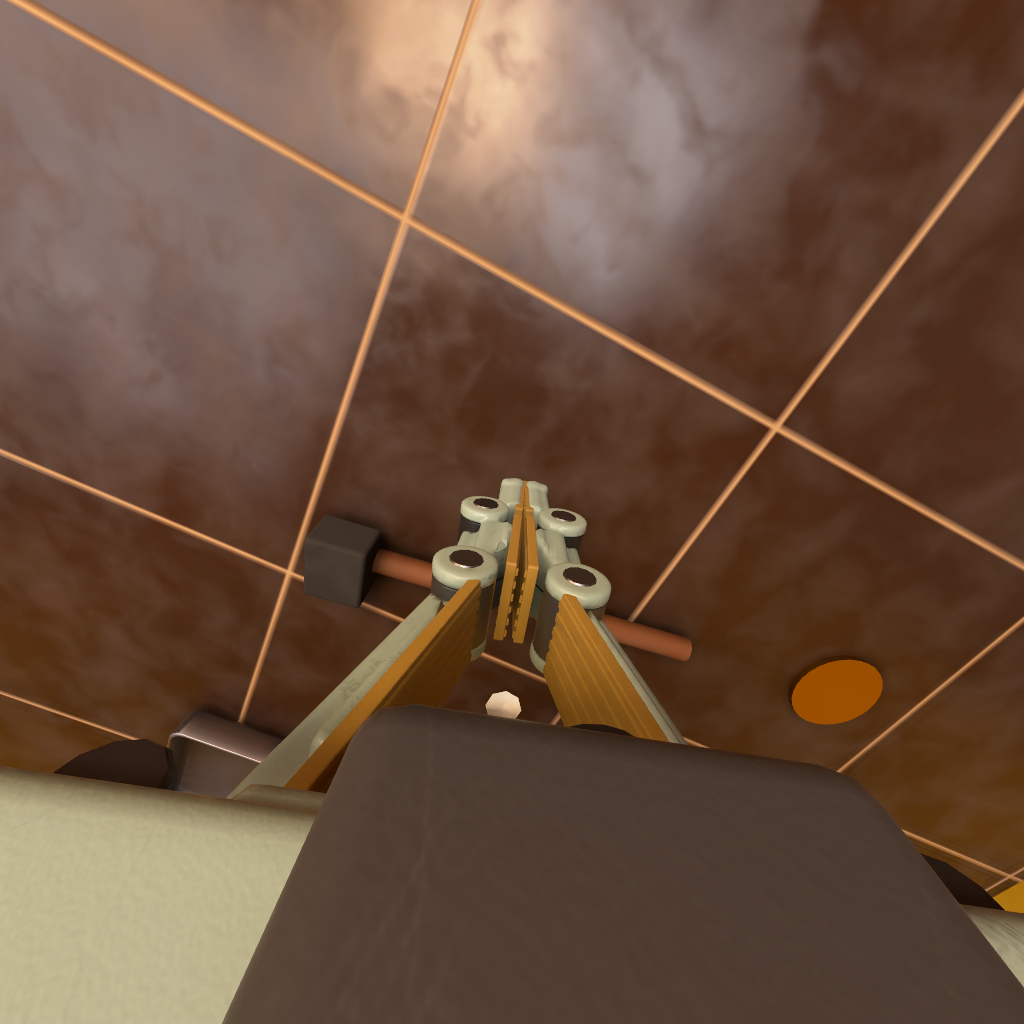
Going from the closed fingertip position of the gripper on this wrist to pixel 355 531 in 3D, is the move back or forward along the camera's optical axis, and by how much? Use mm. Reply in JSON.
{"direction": "forward", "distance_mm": 67}

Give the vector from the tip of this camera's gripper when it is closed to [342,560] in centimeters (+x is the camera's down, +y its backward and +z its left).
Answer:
(2.5, -5.5, 11.2)

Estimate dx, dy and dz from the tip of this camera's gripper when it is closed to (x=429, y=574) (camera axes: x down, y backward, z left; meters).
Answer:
(0.038, -0.082, 0.062)

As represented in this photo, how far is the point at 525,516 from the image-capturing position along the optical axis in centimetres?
18.1

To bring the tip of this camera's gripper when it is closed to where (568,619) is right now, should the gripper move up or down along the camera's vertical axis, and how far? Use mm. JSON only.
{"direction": "down", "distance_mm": 25}

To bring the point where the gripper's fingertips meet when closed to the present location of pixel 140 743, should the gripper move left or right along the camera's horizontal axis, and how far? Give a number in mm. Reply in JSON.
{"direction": "left", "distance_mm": 44}

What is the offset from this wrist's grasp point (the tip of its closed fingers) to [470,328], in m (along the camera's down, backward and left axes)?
(-0.114, -0.036, 0.028)

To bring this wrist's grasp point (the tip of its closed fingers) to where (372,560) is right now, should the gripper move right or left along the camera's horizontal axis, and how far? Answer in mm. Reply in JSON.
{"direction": "left", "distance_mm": 99}

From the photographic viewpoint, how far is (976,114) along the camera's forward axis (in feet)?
0.646

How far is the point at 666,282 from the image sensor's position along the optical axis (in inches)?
9.00

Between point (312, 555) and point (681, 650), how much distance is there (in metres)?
0.267

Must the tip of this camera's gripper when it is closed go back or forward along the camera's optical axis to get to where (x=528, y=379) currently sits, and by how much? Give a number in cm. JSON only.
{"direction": "forward", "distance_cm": 4.6}

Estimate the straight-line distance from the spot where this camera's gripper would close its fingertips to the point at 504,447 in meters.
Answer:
0.079

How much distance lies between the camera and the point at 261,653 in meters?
0.341

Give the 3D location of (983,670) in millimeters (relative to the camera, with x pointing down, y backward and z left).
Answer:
(124, -318, -368)

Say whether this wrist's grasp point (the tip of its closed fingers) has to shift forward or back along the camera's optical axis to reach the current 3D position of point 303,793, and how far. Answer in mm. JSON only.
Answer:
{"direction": "back", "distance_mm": 160}

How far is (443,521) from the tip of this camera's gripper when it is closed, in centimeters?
9.9

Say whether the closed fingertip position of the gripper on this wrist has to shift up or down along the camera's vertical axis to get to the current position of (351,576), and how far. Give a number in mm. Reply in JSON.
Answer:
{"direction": "down", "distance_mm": 37}
